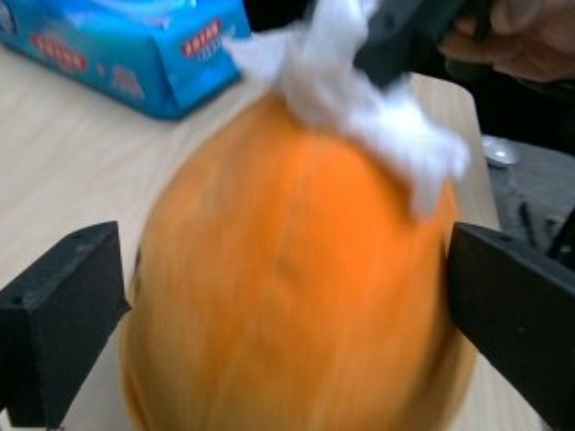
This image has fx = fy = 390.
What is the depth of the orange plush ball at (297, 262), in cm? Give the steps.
Real size ≈ 7.0 cm
Edges: (141, 262), (442, 262)
Apparent size = 442 - 141 = 301 px
Depth = focal length * real size / apparent size = 390 * 7.0 / 301 = 9.1 cm
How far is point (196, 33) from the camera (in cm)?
27.8
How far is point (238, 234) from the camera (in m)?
0.092
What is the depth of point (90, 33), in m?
0.271
